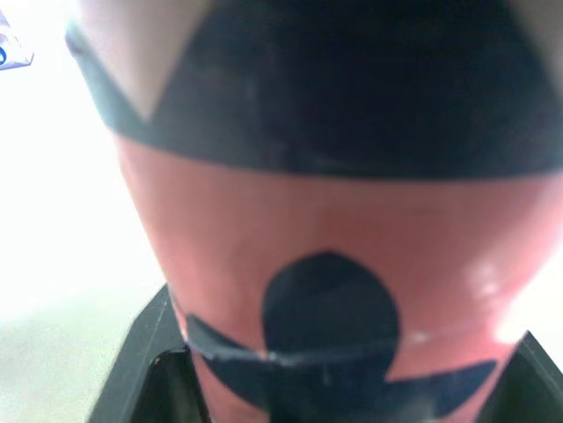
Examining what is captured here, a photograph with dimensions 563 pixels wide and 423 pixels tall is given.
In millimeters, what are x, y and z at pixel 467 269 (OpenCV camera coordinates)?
(34, 10, 62)

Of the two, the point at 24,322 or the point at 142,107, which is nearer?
the point at 142,107

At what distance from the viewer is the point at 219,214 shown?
58 millimetres

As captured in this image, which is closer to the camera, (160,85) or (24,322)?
(160,85)

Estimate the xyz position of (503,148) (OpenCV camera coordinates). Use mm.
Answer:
(36, -11, 56)

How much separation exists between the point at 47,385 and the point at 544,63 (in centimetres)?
14.8

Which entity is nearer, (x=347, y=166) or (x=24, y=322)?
(x=347, y=166)

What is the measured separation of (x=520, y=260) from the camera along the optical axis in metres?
0.070

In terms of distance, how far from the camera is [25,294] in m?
0.137

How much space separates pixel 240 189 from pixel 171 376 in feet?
0.122

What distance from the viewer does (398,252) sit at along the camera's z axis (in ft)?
0.187

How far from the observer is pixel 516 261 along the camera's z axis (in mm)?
70

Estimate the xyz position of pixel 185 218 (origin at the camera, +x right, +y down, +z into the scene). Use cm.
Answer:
(-1.7, 0.1, 6.1)

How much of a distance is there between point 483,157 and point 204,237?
0.048 m

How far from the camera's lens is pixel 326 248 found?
5.6 centimetres

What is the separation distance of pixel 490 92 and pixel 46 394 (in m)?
0.138

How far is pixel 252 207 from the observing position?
0.056m

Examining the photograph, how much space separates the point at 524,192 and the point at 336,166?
0.124ft

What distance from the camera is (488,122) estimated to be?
0.053m

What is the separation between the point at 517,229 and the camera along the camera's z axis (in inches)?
2.56

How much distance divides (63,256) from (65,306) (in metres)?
0.030
